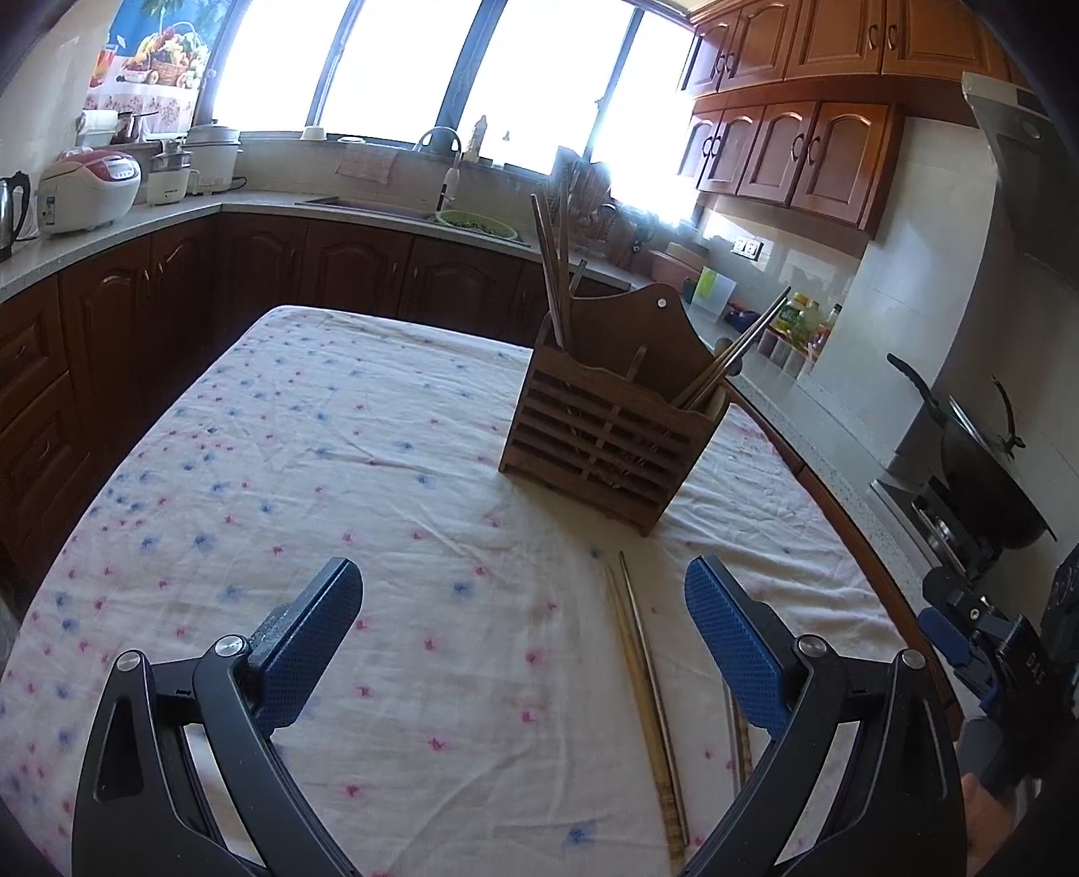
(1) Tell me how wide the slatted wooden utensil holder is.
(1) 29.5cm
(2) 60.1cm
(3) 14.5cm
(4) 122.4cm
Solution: (3) 14.5cm
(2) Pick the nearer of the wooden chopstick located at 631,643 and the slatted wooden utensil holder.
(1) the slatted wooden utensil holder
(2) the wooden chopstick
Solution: (2) the wooden chopstick
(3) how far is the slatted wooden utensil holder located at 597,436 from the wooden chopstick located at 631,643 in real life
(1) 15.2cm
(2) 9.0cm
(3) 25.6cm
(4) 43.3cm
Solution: (1) 15.2cm
